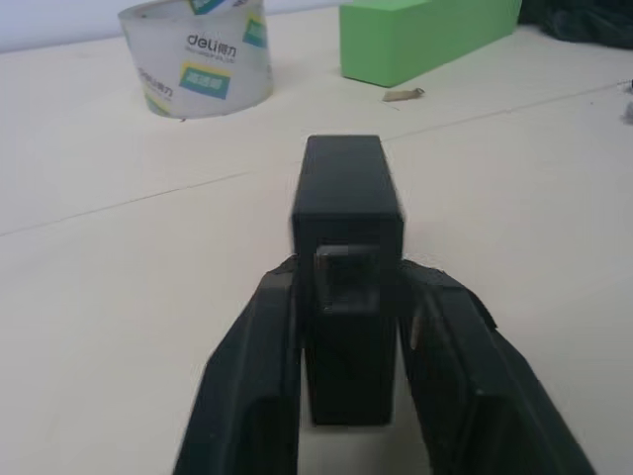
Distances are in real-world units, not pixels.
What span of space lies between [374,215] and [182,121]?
234 millimetres

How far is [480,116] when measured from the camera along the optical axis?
9.83 inches

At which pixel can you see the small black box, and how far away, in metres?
(344,192), 0.082 metres

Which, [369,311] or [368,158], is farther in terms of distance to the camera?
[368,158]

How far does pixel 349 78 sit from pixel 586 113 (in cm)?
16.7

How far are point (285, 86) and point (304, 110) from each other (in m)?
0.052

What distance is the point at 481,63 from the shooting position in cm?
32.7

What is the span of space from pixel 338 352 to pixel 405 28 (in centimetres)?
25.7

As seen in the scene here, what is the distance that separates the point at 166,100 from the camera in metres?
0.264

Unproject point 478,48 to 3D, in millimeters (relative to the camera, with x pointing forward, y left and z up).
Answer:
(353, -148, 174)

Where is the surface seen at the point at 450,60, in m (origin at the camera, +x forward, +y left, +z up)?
(0.327, -0.113, 0.151)

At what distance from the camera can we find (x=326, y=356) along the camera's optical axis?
0.281 ft

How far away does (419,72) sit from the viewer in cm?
30.3

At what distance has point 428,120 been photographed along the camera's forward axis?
0.248 m

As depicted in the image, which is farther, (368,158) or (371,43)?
(371,43)

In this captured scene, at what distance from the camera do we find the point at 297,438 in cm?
6.8

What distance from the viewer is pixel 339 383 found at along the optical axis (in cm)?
8.9
